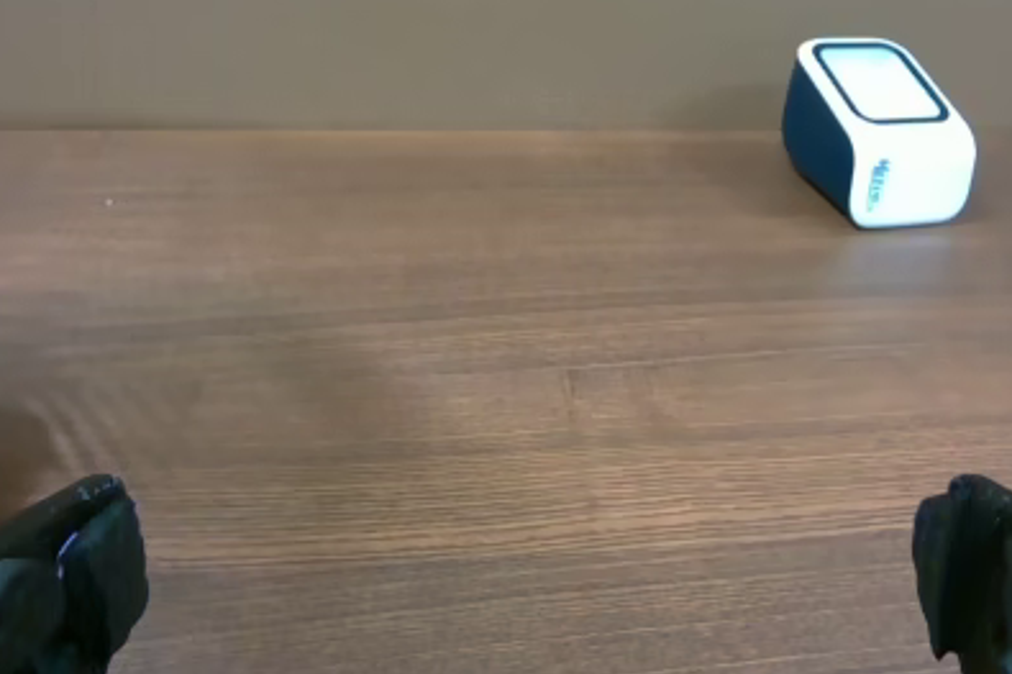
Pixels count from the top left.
What's the depth to the white rounded scanner box? -> ~0.506 meters
How wide is the white rounded scanner box, for grasping purposes? -> ~0.117 meters
